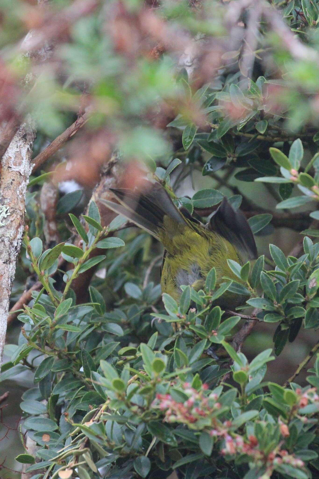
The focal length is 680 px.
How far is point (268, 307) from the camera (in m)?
0.35
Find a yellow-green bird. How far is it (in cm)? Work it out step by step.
Pixel: (189, 238)
Edges: (110, 190), (242, 297)
Apparent size = sqrt((242 - 110)^2 + (297 - 190)^2) = 170 px
Physical size: about 11.5 cm
Distance = focal length * physical size / apparent size = 680 * 11.5 / 170 = 46.0 cm
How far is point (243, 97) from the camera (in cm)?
39.4
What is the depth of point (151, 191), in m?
0.42
